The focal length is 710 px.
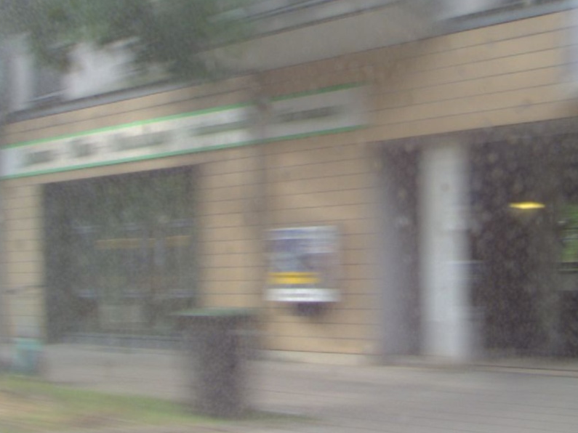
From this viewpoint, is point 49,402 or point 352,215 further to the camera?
point 352,215

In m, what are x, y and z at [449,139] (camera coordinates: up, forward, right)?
(0.98, 9.39, 2.13)

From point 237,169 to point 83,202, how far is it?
14.3 feet

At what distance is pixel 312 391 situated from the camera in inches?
319

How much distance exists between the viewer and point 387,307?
10145mm

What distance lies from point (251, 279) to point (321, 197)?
171 cm

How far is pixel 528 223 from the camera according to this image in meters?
15.7

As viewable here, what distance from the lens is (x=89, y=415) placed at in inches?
288

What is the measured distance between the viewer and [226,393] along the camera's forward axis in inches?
268

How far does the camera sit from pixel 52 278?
1418 centimetres

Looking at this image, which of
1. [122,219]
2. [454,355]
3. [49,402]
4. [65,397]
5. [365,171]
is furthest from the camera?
[122,219]

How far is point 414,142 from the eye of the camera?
985cm

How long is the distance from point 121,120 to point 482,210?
6720mm

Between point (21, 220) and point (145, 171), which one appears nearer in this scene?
point (145, 171)

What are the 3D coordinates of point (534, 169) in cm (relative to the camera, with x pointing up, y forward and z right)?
(104, 1606, 560)

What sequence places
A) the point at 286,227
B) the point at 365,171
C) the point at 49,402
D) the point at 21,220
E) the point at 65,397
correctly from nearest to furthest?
the point at 49,402
the point at 65,397
the point at 365,171
the point at 286,227
the point at 21,220

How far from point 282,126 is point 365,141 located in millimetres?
1434

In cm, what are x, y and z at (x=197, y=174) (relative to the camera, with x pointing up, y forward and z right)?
(66, 1229, -152)

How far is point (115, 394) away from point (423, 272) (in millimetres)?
5223

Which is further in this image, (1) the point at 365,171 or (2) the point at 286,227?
(2) the point at 286,227

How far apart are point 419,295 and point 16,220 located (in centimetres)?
818

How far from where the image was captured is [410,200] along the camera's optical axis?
10.9 m

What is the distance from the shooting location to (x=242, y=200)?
1113 cm
